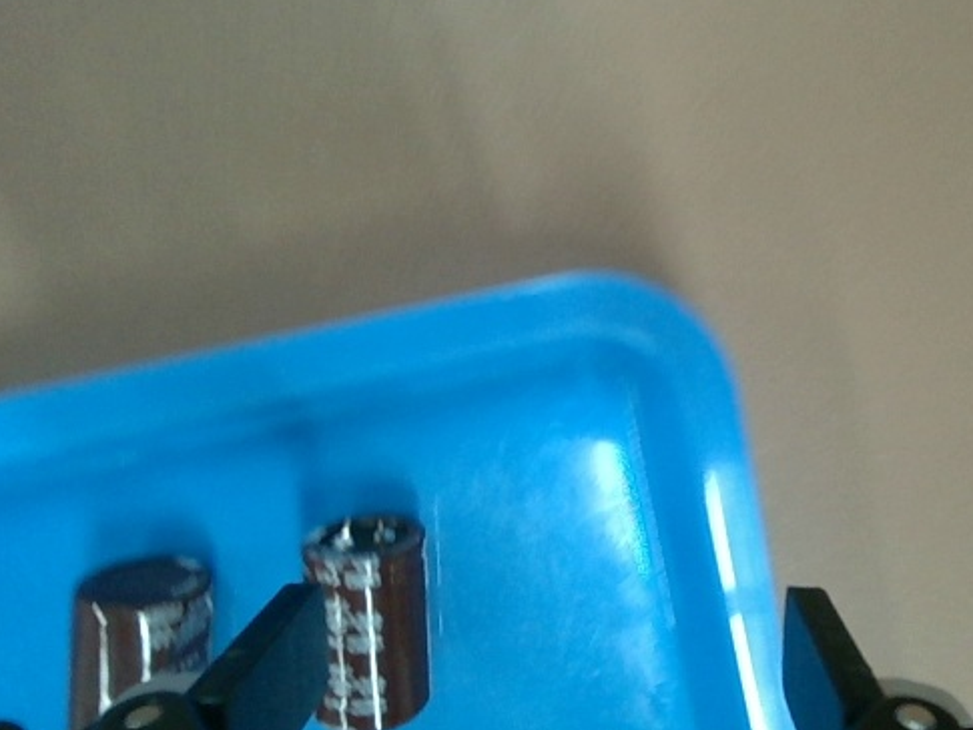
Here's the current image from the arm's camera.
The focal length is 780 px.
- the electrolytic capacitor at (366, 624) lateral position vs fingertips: Left: 4.4 cm.
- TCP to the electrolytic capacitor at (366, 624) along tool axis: 1.3 cm.
